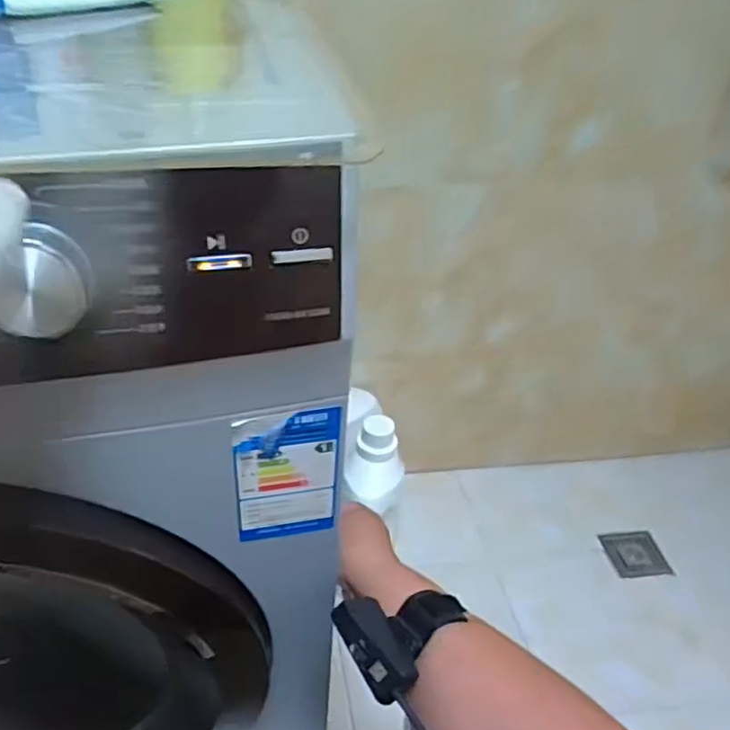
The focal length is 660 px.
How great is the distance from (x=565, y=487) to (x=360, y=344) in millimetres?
527

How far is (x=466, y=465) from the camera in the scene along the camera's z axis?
1.493 m

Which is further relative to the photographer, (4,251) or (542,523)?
(542,523)

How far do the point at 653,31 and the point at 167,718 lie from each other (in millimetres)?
1190

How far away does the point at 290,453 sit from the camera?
0.402 m

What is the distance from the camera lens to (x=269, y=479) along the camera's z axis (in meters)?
0.408

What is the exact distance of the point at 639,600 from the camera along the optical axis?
122.8cm

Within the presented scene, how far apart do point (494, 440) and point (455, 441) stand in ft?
0.291

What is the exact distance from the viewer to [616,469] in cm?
163.8

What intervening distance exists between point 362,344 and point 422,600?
77.6 centimetres

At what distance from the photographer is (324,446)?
1.332 ft

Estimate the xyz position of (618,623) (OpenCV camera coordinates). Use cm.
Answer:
(46.8, 49.0, 122.2)

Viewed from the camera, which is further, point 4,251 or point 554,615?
point 554,615

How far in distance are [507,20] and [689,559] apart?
1138 mm

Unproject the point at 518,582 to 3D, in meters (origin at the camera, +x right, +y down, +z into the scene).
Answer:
(0.303, 0.445, 1.309)

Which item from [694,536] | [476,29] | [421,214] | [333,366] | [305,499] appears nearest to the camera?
[333,366]

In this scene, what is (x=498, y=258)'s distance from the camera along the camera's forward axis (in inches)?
46.08

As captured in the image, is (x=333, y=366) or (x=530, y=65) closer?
(x=333, y=366)

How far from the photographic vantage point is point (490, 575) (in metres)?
1.229

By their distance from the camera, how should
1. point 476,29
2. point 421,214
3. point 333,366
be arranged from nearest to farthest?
point 333,366, point 476,29, point 421,214

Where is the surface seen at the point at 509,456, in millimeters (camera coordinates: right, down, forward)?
(316, 219, 1504)

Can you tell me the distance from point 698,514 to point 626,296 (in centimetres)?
52.9

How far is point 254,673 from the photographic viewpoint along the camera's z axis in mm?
522
